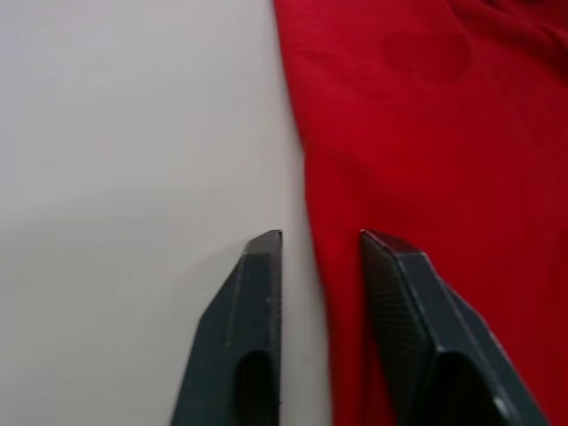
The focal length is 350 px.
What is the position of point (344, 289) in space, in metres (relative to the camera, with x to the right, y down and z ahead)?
(0.015, 0.019, 0.088)

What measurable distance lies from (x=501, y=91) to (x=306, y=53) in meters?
0.081

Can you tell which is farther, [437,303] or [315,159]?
[315,159]

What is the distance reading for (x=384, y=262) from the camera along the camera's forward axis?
75 millimetres

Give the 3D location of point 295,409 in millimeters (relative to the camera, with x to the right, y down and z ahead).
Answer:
(2, 45, 79)

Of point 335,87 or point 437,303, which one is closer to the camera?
point 437,303

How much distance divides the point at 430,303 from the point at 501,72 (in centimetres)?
13.3

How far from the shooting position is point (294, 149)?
0.422 feet

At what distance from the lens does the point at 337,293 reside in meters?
0.088

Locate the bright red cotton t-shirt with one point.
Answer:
(426,133)

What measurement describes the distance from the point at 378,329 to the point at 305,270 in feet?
0.083

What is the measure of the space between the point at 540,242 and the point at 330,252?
6.4cm

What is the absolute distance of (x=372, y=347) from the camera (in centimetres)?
8.3

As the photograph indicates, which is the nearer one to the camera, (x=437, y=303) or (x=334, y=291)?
(x=437, y=303)

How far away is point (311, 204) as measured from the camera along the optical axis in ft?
0.337

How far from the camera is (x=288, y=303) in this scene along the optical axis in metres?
0.094

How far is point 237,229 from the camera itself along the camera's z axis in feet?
0.358

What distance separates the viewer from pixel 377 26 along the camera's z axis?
0.159m
